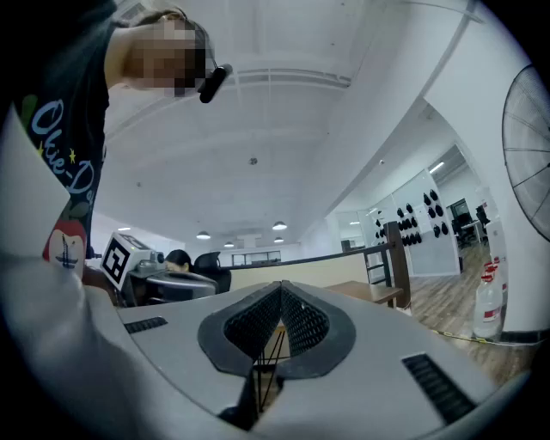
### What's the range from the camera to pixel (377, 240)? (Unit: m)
3.767 meters

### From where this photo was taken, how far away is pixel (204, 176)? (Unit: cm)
332.1 centimeters

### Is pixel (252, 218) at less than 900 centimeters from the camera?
yes

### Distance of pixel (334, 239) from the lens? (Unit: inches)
149.8 inches

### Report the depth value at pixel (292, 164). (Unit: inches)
137.0 inches

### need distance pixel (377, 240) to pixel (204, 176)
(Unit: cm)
580.7 centimeters

